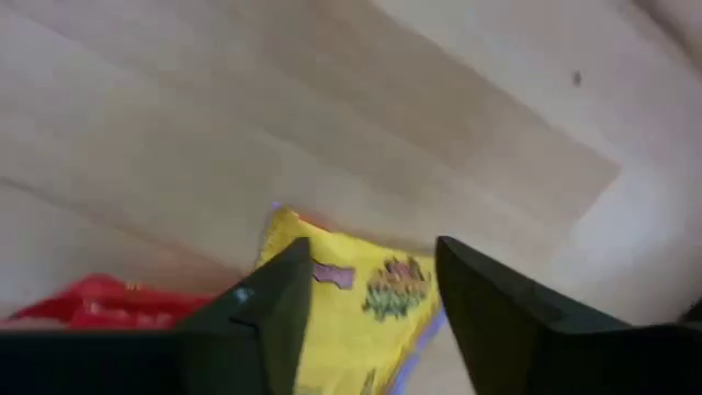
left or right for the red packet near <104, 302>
left
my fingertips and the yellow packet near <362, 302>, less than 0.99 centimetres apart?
nope
